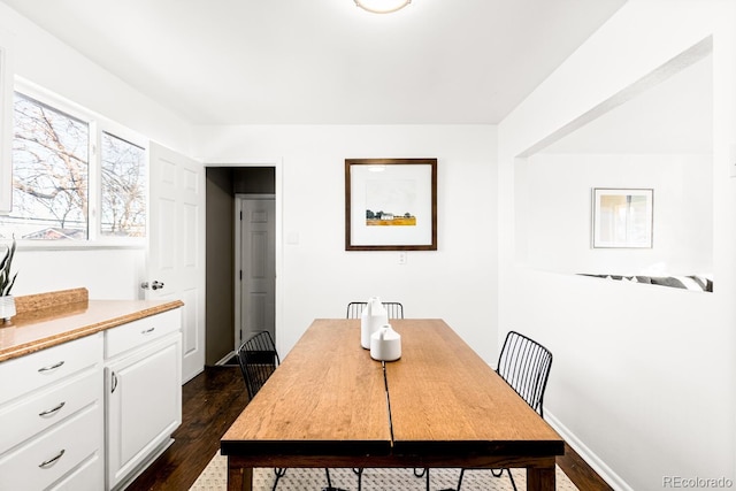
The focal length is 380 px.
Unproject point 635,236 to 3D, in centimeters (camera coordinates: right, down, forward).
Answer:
(277, -10, 392)

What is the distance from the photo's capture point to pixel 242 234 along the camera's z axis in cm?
479

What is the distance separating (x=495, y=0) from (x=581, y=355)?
2058 mm

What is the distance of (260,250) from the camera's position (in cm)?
485

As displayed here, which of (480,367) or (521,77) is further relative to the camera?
(521,77)

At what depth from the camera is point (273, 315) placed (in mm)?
4910

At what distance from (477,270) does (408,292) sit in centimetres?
72

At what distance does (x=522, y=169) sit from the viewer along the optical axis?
3441 millimetres

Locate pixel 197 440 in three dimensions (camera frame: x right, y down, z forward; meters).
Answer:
(-1.12, 1.28, 2.48)

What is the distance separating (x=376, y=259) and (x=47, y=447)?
276 centimetres

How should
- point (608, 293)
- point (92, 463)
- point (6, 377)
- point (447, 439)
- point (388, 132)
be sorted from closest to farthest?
point (447, 439)
point (6, 377)
point (92, 463)
point (608, 293)
point (388, 132)

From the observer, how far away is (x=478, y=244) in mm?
3783

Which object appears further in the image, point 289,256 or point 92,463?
point 289,256

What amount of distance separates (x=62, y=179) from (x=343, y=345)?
6.68 ft

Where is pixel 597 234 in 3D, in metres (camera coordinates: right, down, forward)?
(2.37, -0.12, 3.91)

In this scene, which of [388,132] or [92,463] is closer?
[92,463]

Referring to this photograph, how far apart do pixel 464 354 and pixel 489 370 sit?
22 cm

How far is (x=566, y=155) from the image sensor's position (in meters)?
3.89

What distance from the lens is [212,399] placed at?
10.3ft

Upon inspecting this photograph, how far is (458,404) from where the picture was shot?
1.30 meters

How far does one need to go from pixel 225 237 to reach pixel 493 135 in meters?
3.17

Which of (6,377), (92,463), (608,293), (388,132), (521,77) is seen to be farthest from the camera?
(388,132)

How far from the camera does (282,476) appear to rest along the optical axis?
2125mm
